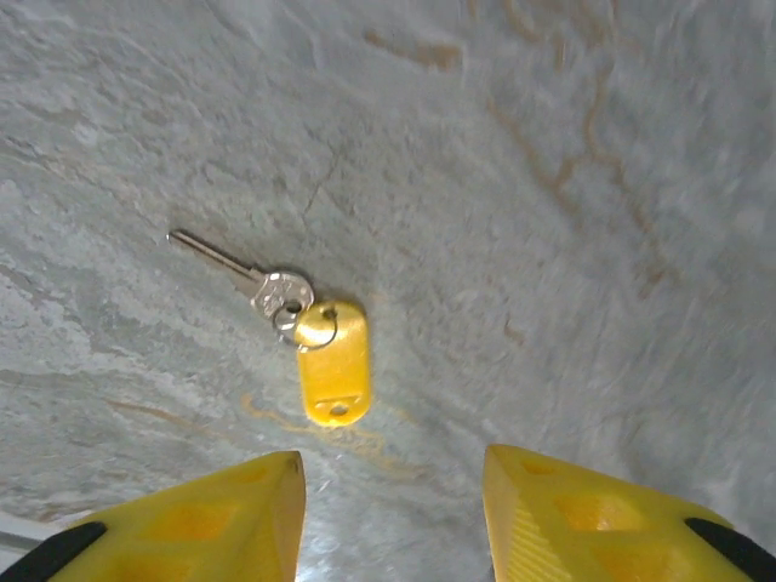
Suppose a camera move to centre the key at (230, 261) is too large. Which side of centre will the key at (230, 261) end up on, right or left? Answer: right
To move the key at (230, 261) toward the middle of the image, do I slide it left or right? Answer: right
